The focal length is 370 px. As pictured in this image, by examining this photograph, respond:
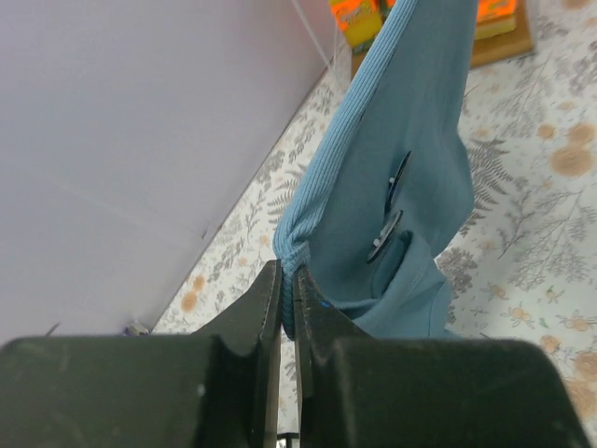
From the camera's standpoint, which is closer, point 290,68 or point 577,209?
point 577,209

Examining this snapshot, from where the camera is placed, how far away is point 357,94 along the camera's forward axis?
0.17 meters

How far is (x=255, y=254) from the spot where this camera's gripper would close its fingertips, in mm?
528

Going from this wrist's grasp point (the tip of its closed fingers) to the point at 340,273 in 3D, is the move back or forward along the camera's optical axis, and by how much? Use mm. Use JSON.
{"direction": "forward", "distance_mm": 61}

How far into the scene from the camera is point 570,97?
0.50 metres

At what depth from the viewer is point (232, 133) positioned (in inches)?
27.19

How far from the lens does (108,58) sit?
0.50 meters

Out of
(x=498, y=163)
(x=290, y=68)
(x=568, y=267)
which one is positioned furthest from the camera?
(x=290, y=68)

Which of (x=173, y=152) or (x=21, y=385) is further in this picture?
(x=173, y=152)

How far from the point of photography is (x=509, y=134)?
20.66 inches

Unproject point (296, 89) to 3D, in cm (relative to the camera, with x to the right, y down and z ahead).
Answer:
(1.0, -28.5, 75.3)

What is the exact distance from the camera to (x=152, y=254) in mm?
675

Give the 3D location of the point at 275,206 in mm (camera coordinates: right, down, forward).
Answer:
(-29, -39, 690)

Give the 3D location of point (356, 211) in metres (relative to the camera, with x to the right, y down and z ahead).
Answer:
(0.038, -0.009, 0.211)

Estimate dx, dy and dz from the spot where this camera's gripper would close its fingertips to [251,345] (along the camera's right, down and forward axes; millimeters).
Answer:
(-6, 4, -80)

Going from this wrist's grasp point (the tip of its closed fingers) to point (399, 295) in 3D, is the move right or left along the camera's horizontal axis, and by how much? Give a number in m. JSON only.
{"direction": "right", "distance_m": 0.066}

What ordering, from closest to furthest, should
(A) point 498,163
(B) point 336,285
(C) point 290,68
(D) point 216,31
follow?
(B) point 336,285 → (A) point 498,163 → (D) point 216,31 → (C) point 290,68

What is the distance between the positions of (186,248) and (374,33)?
54.5 cm

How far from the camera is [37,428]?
29mm

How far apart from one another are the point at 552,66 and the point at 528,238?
272 mm

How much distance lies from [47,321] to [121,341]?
686 mm

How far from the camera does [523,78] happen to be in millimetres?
545

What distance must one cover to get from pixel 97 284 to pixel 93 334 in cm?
10.5

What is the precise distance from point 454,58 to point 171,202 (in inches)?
21.01

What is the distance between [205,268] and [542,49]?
2.208 ft

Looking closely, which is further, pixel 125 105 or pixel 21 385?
pixel 125 105

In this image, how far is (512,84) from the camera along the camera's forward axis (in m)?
0.55
